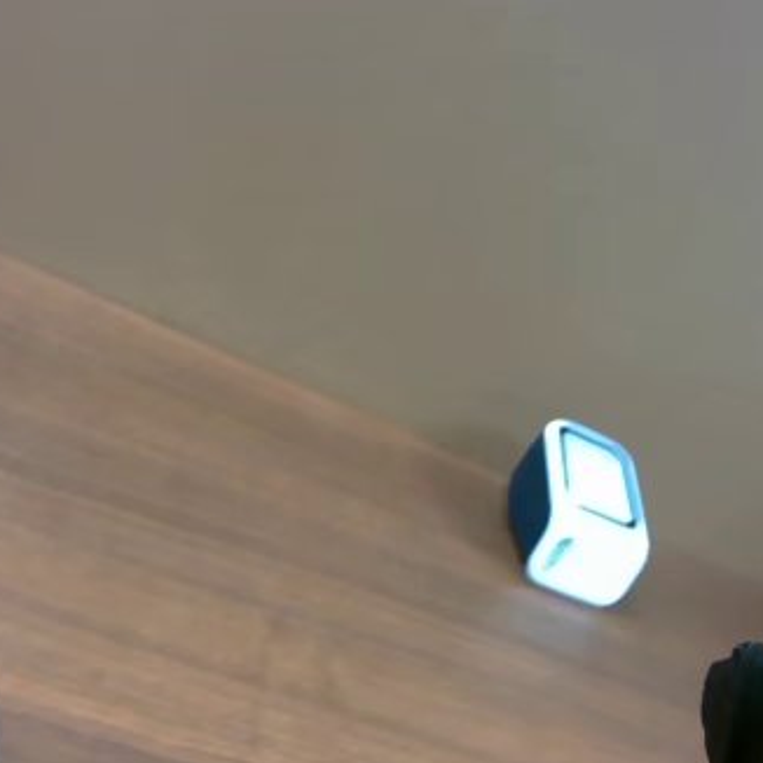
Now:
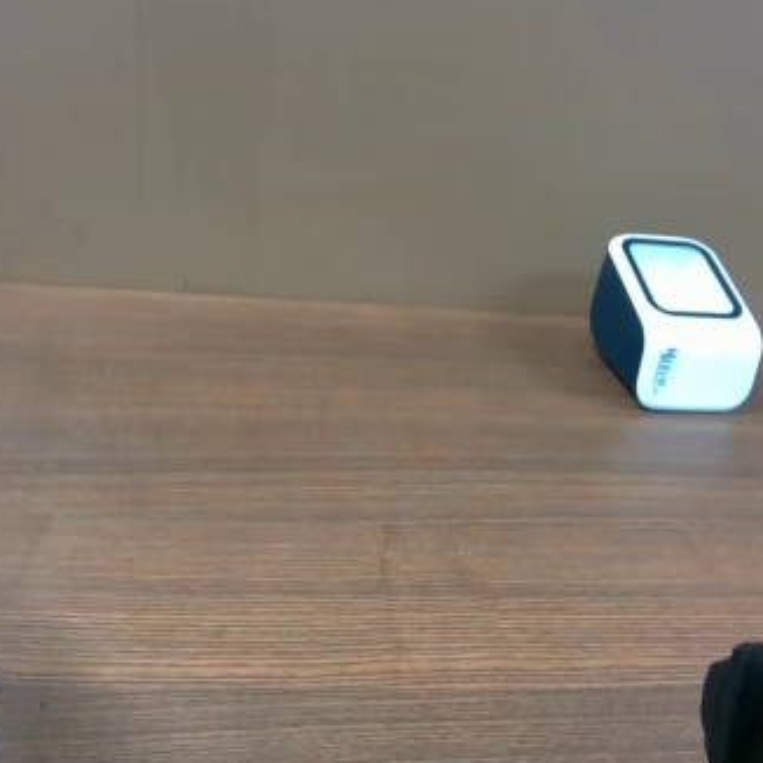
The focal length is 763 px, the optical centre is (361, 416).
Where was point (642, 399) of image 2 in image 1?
[530, 572]
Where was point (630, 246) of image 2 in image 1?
[565, 434]
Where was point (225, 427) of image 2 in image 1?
[158, 471]
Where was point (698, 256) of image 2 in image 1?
[619, 463]
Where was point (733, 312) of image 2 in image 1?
[631, 522]
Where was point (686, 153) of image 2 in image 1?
[636, 371]
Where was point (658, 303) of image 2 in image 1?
[572, 493]
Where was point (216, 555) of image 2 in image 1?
[114, 597]
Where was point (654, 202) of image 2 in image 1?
[595, 400]
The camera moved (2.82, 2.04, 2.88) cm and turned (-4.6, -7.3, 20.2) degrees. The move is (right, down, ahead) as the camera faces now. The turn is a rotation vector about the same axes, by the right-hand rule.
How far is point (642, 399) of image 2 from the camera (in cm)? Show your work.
Match in image 1: (530, 572)
Lens distortion: small
Without the rotation = (530, 572) rotated by (4.6, 7.3, -20.2) degrees = (666, 428)
Disparity in y = 428 − 399 = 29 px
Pixels from centre = 428 − 416 = 12 px
Depth = (focal length × move down − pixels from centre × move ahead) ÷ disparity = (763 × 2.04 − 12 × 2.88) ÷ 29 = (1556.52 − 34.56) ÷ 29 = 1521.96 ÷ 29 = 52.5 cm
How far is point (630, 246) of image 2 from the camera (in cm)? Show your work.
Match in image 1: (565, 434)
Lens distortion: small
Without the rotation = (565, 434) rotated by (4.6, 7.3, -20.2) degrees = (655, 281)
Disparity in y = 281 − 246 = 35 px
Pixels from centre = 281 − 416 = -135 px
Depth = (focal length × move down − pixels from centre × move ahead) ÷ disparity = (763 × 2.04 − (-135) × 2.88) ÷ 35 = (1556.52 − (-388.8)) ÷ 35 = 1945.32 ÷ 35 = 55.6 cm
